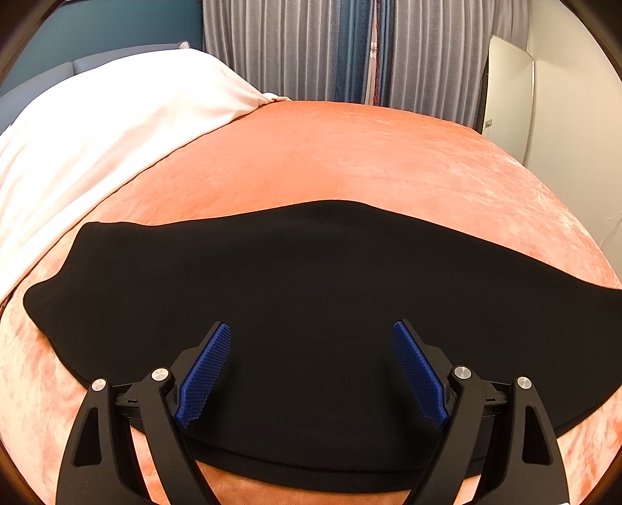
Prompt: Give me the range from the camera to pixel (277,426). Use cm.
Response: Around 10.0 cm

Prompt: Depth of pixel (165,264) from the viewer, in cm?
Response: Around 18.3 cm

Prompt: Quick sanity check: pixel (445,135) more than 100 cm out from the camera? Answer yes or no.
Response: No

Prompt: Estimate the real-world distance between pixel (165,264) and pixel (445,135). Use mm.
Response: Around 933 mm

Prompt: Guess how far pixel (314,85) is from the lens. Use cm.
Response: Around 149.0 cm

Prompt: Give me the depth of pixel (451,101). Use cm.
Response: Around 127.9 cm

